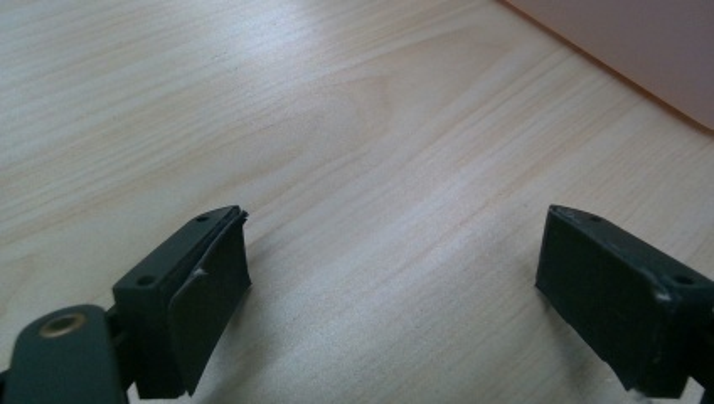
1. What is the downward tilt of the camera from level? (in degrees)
62 degrees
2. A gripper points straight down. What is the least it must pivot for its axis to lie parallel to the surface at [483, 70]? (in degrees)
90 degrees
